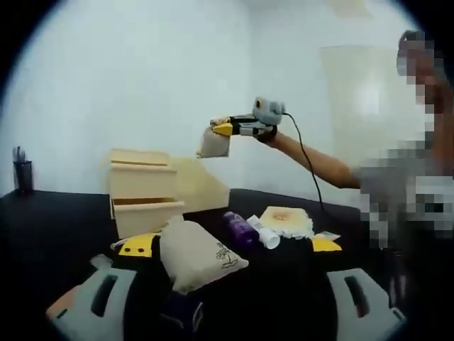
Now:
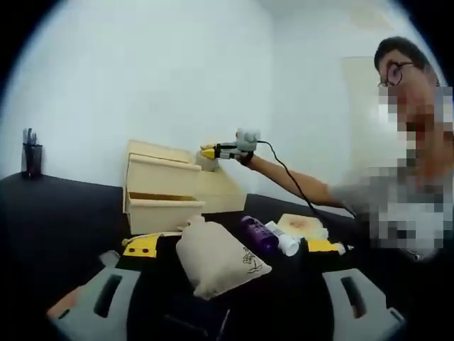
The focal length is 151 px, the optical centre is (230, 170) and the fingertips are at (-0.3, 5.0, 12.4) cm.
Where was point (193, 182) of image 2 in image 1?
[173, 184]
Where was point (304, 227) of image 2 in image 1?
[288, 219]
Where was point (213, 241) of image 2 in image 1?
[190, 239]
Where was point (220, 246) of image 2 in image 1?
[196, 243]
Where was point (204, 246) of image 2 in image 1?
[181, 243]
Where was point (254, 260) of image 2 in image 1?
[228, 255]
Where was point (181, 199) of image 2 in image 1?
[163, 201]
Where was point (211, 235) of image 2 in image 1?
[188, 233]
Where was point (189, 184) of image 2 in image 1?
[170, 185]
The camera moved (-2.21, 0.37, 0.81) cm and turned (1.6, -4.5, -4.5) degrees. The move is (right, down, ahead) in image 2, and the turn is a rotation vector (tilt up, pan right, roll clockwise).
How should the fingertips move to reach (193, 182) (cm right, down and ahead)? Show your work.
Same point in image 1: (173, 184)
Lens distortion: small
Without the rotation = (173, 184) rotated by (-1.6, 4.5, 4.5) degrees = (185, 184)
Shift in x = 185 - 193 = -8 px, too small to triangulate
Estimated depth ~ 26.9 cm
Right of the camera = (x - centre x) * depth / focal length = (193 - 230) * 26.9 / 151 = -6.6 cm
Down from the camera = (y - centre y) * depth / focal length = (182 - 170) * 26.9 / 151 = 2.1 cm
Offset = (right, down, depth) - fingertips = (-6.6, 2.1, 26.9) - (-0.3, 5.0, 12.4) = (-6.3, -2.9, 14.5) cm
Between the fingers? no
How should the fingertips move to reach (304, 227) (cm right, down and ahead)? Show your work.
Same point in image 1: (288, 219)
Lens distortion: too large to triangulate
Estimated depth ~ 29.6 cm
Right of the camera ~ 17.0 cm
Down from the camera ~ 12.9 cm
Offset = (right, down, depth) - fingertips = (17.0, 12.9, 29.6) - (-0.3, 5.0, 12.4) = (17.3, 7.9, 17.2) cm
Between the fingers? no
